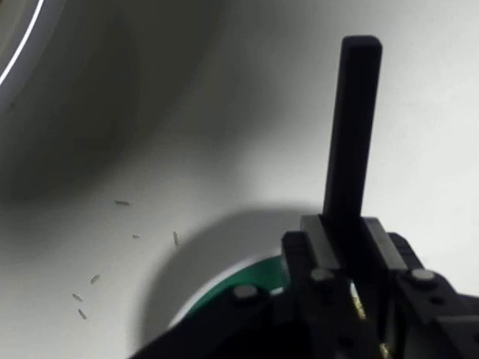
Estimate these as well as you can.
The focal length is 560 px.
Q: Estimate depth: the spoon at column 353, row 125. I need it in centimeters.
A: Roughly 15.8 cm.
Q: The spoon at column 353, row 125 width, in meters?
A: Somewhere near 0.011 m.
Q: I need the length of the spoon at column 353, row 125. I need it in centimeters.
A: close to 5.5 cm
